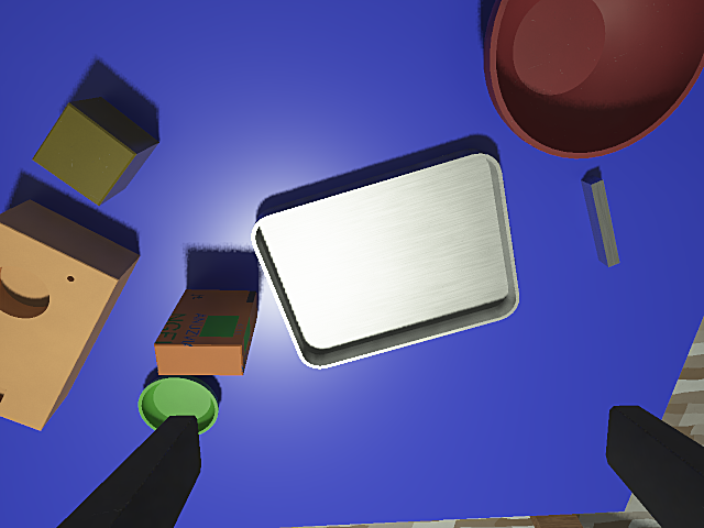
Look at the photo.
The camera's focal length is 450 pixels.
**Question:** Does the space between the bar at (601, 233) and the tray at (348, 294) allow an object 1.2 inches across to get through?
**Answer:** yes

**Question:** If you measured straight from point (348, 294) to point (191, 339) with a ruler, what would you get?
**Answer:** 4.6 inches

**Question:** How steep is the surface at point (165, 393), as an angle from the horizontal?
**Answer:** 0 degrees

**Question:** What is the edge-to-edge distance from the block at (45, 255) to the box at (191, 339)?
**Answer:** 1.5 inches

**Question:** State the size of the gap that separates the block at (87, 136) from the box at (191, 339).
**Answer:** 3.2 inches

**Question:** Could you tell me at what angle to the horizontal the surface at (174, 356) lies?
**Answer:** 0 degrees

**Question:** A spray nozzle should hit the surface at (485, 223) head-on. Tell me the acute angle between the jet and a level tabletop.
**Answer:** 90 degrees

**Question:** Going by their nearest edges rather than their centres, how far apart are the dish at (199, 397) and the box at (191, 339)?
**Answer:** 1.9 inches

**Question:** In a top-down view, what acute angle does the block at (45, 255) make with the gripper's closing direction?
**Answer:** 55 degrees

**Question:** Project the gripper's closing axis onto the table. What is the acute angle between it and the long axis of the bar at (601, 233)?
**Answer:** 67 degrees

